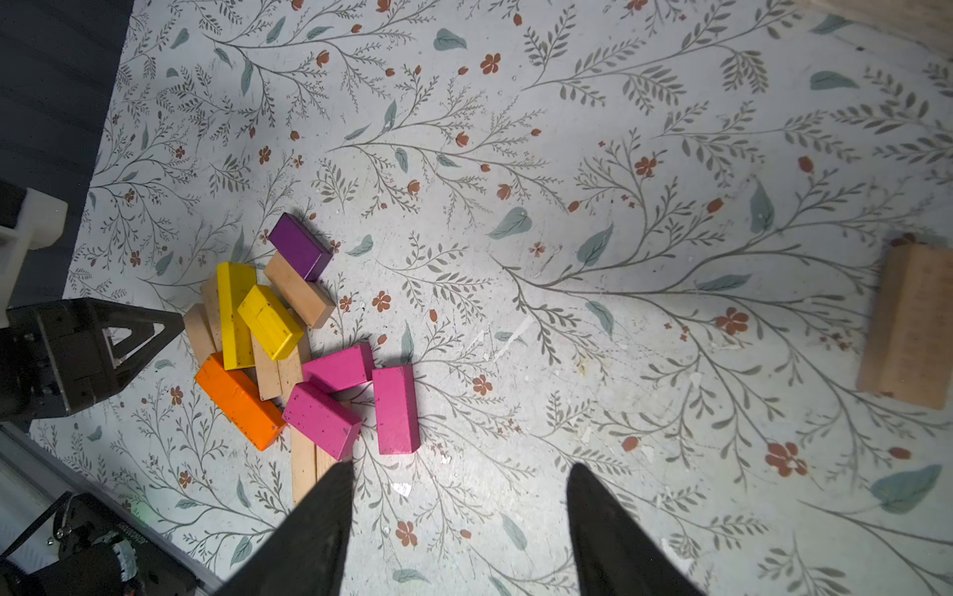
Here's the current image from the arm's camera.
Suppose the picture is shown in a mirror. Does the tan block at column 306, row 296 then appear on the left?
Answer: no
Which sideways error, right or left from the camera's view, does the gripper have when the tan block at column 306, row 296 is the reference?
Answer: right
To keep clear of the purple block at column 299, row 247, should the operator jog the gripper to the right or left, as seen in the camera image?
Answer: right
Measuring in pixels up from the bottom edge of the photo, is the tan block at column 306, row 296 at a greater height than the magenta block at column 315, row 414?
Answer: yes
